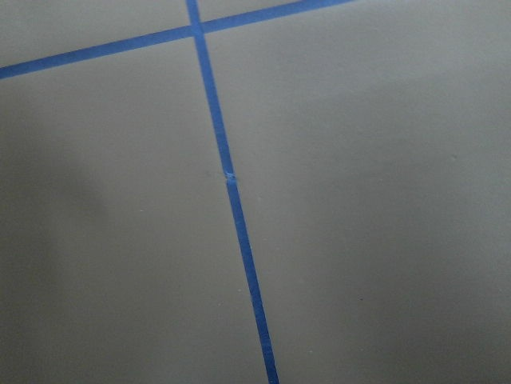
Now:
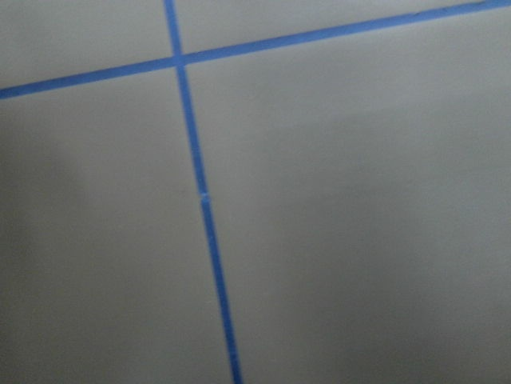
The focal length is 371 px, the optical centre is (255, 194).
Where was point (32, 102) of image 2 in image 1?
[40, 80]
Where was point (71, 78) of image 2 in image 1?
[82, 53]
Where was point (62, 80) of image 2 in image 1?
[72, 55]
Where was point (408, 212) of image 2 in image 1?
[453, 187]
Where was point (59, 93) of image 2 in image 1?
[69, 69]
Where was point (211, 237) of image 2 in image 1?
[238, 221]
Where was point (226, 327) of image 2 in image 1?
[258, 318]
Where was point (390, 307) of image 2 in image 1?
[435, 291]
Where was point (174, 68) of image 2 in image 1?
[192, 37]
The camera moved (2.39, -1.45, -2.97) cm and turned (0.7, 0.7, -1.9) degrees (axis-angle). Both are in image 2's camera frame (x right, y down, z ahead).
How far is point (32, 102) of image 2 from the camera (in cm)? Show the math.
Match in image 1: (40, 80)
Lens distortion: small
Without the rotation = (40, 80) rotated by (-0.7, -0.7, 1.9) degrees = (39, 77)
Shift in y = 77 - 102 = -25 px
Pixels from centre = 77 - 194 = -117 px
Depth = (focal length * move down - pixels from centre * move ahead) / shift = (371 * (-1.45) - (-117) * (-2.97)) / (-25) = (-537.95 - 347.49) / (-25) = -885.44 / (-25) = 35.4 cm
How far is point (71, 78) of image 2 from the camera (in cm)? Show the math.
Match in image 1: (82, 53)
Lens distortion: small
Without the rotation = (82, 53) rotated by (-0.7, -0.7, 1.9) degrees = (82, 52)
Shift in y = 52 - 78 = -26 px
Pixels from centre = 52 - 194 = -142 px
Depth = (focal length * move down - pixels from centre * move ahead) / shift = (371 * (-1.45) - (-142) * (-2.97)) / (-26) = (-537.95 - 421.74) / (-26) = -959.69 / (-26) = 36.9 cm
